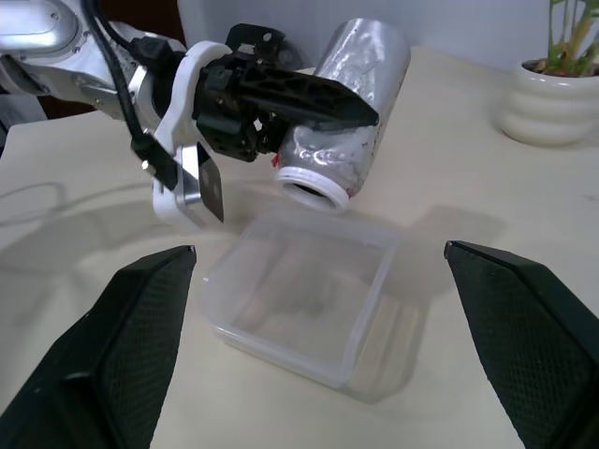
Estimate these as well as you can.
distance from camera to the point at column 150, row 137: 16.8cm.
point-to-point distance the point at column 363, row 404–the point at column 354, row 107: 16.9cm.
point-to-point distance the point at column 51, row 232–the point at column 380, row 108: 33.8cm.
more distant: the point at column 51, row 232 or the point at column 554, row 27: The point at column 554, row 27.
the point at column 363, row 404 z distance from camera: 21.5cm.
